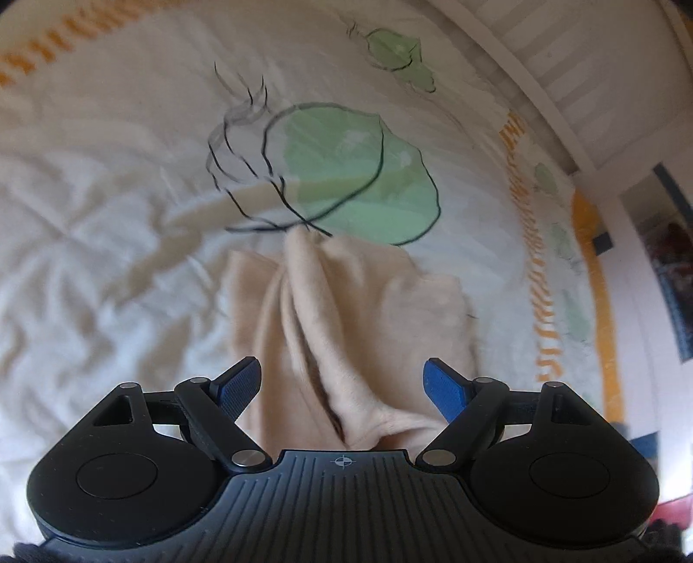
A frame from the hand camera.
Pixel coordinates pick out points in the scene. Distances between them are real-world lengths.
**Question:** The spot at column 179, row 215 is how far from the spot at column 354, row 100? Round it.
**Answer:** Roughly 34 centimetres.

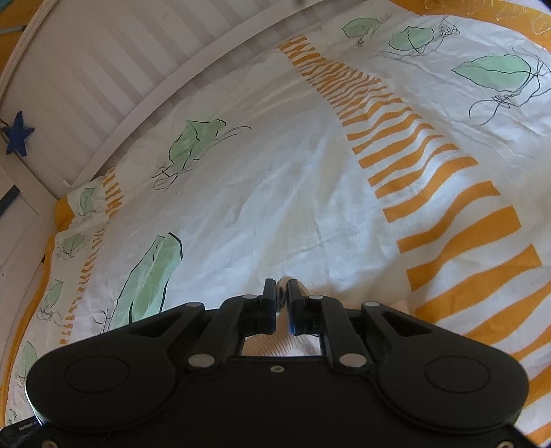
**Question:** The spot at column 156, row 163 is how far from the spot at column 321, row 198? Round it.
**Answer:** Roughly 74 centimetres.

